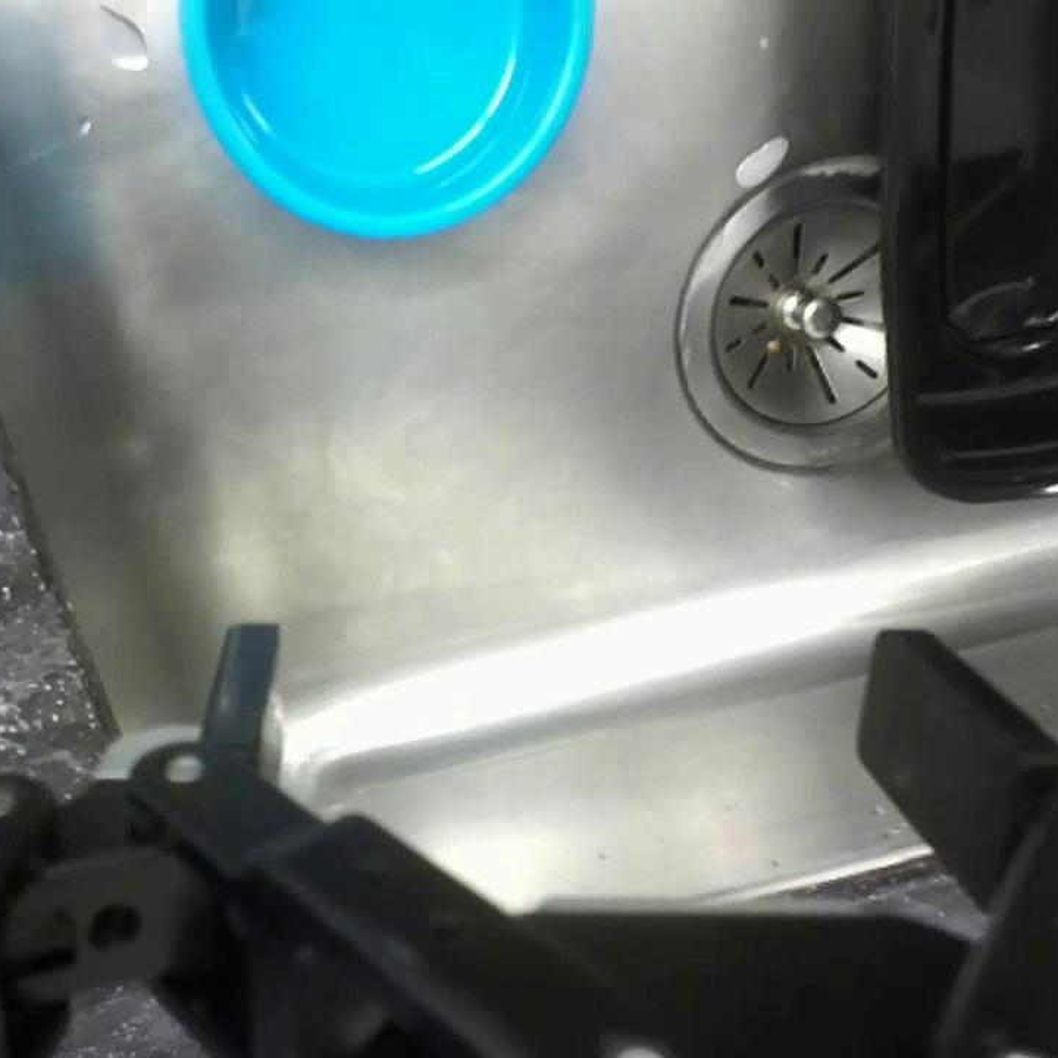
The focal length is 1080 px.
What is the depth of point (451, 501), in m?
0.415
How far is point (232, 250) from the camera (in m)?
0.369
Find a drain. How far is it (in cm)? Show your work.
Pixel: (783, 306)
Edge pixels: (775, 180), (787, 465)
Apparent size = √((787 - 775)² + (465 - 180)²) = 285 px
Physical size ≈ 10.8 cm
Distance from the camera = focal length × physical size / apparent size = 1080 × 10.8 / 285 = 40.9 cm
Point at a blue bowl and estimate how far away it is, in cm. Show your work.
Pixel: (385, 105)
Edge pixels: (206, 119), (566, 119)
Apparent size = 566 - 206 = 360 px
Physical size ≈ 10.9 cm
Distance from the camera = focal length × physical size / apparent size = 1080 × 10.9 / 360 = 32.7 cm
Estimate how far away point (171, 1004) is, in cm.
11.3
